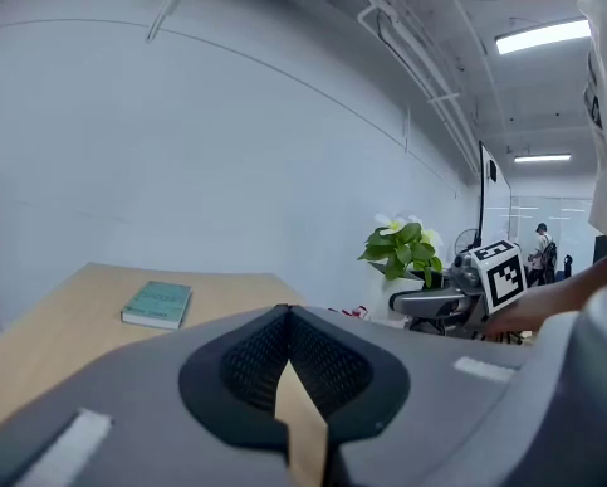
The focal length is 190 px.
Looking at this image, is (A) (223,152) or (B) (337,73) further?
(B) (337,73)

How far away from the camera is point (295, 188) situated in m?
1.18

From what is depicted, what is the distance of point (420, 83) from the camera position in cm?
141.9

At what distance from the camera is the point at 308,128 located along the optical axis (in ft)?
3.81

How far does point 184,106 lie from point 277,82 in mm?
626

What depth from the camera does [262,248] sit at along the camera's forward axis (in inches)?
44.01

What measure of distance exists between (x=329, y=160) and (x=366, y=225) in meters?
0.67

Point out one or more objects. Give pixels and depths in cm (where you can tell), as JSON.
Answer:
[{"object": "teal book", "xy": [157, 303], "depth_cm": 46.4}, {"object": "wooden table", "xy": [57, 332]}, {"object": "white wall", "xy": [195, 150], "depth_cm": 80.4}, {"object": "potted plant", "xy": [404, 251], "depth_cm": 23.2}]

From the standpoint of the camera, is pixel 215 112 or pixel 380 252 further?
pixel 215 112

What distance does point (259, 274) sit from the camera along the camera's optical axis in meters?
1.09

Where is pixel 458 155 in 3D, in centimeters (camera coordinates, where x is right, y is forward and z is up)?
(344.0, 331.2, 179.1)

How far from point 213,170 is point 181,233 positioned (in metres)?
0.37

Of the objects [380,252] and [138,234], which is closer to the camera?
[380,252]

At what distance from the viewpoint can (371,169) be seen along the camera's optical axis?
1588 mm

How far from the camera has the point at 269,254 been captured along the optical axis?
1.16 m

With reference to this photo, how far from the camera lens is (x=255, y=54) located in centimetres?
84.4

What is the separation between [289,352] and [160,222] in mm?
980

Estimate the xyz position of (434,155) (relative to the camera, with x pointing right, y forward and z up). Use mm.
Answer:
(2030, 2439, 1272)
